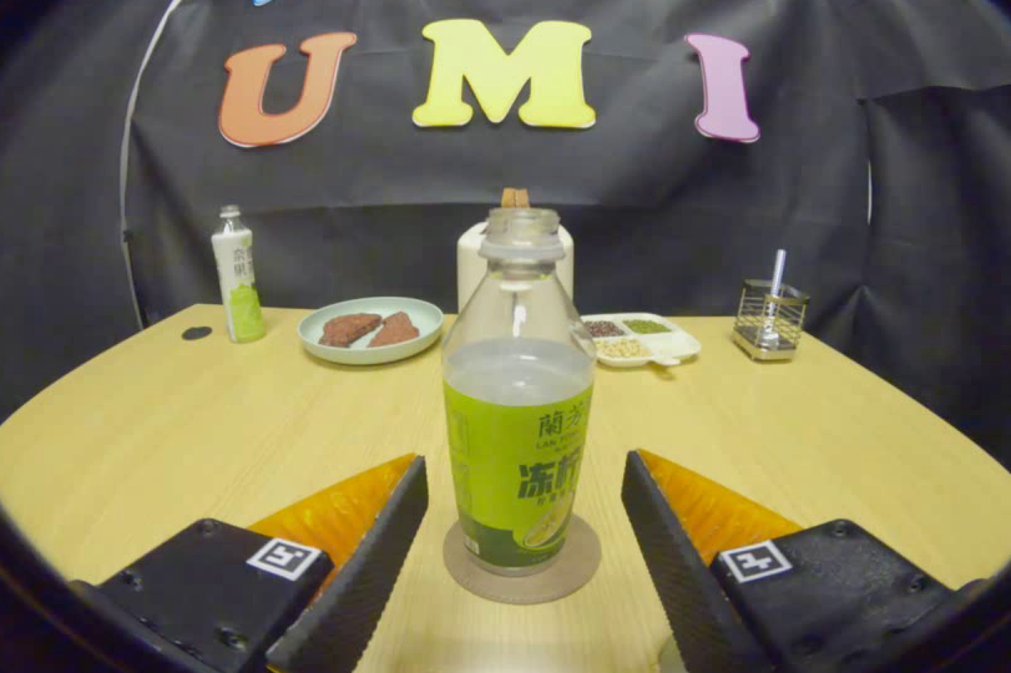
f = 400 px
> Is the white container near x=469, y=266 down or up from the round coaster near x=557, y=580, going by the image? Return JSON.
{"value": "up"}
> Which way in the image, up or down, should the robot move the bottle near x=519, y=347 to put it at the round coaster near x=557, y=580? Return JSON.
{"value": "down"}
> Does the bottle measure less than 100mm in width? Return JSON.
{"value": true}
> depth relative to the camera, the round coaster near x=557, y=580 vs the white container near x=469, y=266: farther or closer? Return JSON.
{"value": "closer"}
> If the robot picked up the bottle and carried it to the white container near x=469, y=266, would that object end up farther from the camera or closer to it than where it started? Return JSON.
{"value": "farther"}
